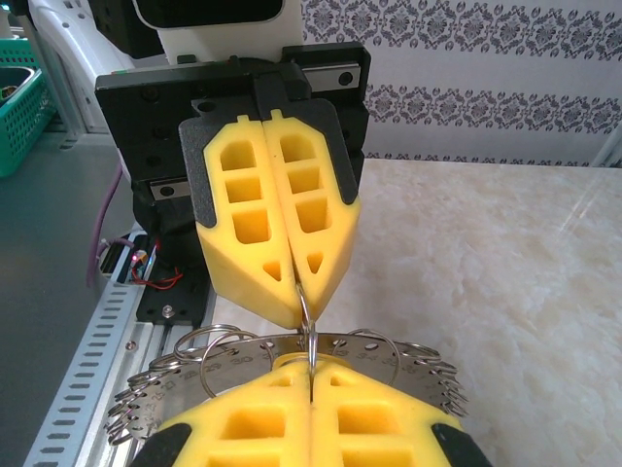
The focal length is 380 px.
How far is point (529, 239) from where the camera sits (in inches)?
21.58

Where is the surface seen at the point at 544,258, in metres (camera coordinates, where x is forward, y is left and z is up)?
(0.522, -0.321, -0.028)

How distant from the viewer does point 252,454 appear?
5.8 cm

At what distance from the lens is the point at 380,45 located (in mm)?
614

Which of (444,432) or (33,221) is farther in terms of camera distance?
(33,221)

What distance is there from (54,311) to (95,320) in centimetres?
4.8

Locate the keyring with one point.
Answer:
(260,353)

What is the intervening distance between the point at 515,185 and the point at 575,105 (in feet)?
0.70

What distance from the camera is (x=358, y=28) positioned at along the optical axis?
596mm

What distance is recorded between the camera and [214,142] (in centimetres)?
12.1

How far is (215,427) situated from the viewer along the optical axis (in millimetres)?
63

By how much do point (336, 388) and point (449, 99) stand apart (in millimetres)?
709

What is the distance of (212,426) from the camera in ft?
0.21

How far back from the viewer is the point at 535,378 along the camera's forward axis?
1.283 feet

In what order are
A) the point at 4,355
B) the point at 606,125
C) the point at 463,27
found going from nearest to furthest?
1. the point at 4,355
2. the point at 463,27
3. the point at 606,125

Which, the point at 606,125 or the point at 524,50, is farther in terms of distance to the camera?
the point at 606,125

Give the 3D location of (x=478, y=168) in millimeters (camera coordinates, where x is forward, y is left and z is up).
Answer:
(677, -298, 122)

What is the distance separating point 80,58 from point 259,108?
0.32 meters
